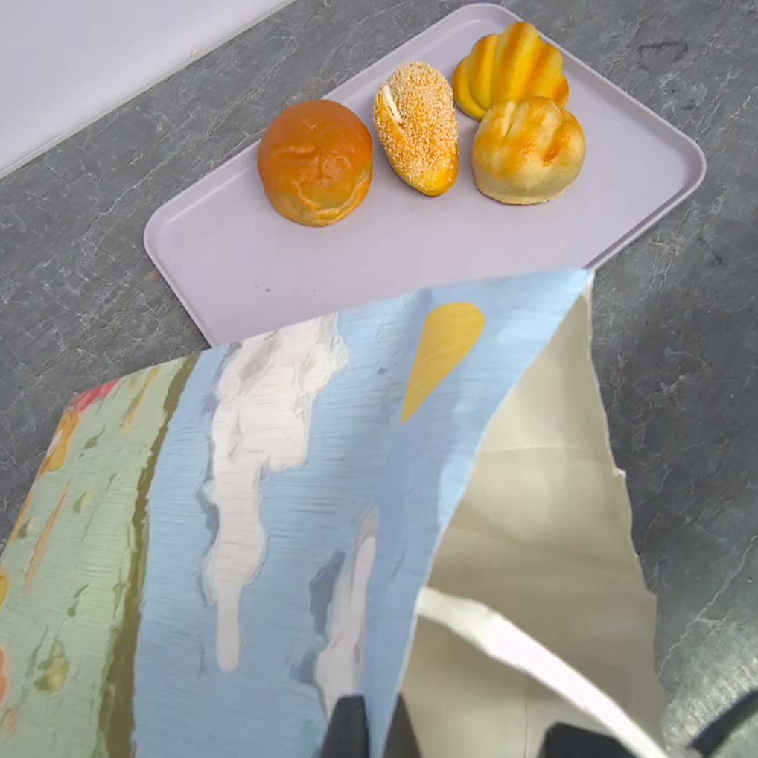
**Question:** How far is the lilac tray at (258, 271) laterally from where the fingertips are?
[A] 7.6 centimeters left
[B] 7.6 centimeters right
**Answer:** A

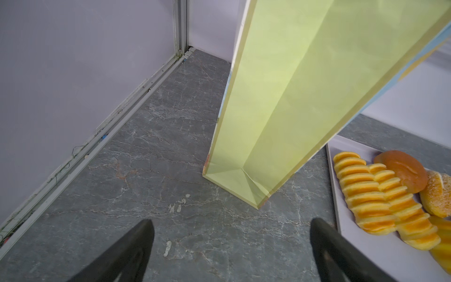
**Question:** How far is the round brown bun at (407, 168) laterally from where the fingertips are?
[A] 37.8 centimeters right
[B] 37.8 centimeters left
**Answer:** A

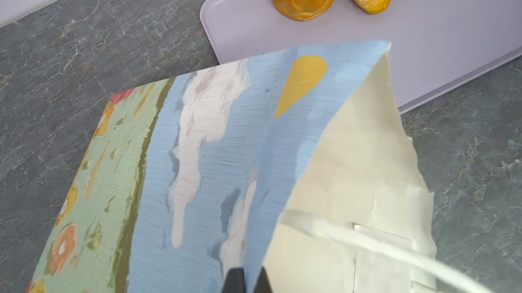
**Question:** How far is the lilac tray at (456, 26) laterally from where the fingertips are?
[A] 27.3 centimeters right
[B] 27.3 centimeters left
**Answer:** A

